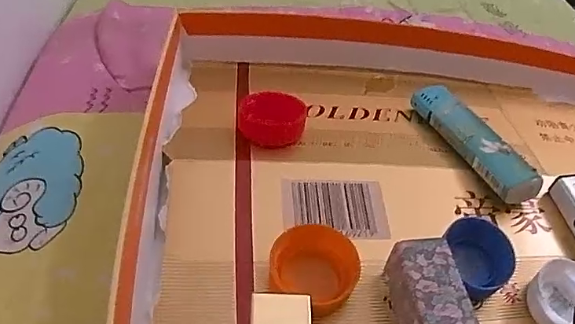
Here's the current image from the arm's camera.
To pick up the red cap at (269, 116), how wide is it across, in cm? Around 2.9 cm
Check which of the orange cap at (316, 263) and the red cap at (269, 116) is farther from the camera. The red cap
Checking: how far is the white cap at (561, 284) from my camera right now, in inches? Around 6.7 in
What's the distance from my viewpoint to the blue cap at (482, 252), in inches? Around 7.0 in
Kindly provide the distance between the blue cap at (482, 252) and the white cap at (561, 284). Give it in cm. Around 3.5 cm
